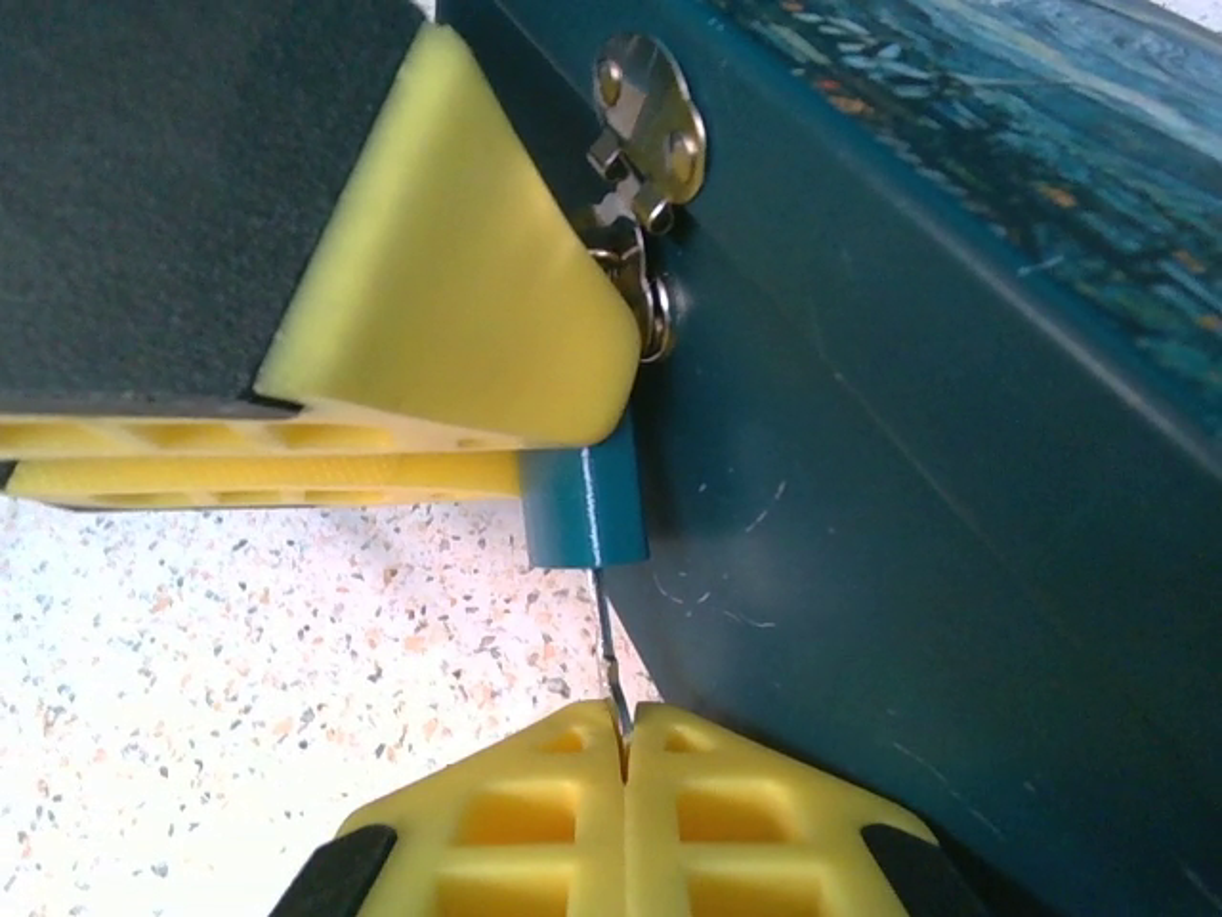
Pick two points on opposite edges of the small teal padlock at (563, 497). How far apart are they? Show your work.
Actual size ≈ 1.5 cm
Endpoints: (521, 503), (641, 488)
Size in the image = √((641 - 521)² + (503 - 488)²) = 121 px
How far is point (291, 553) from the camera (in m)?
0.196
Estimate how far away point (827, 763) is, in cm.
7.9
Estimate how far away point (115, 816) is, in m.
0.168
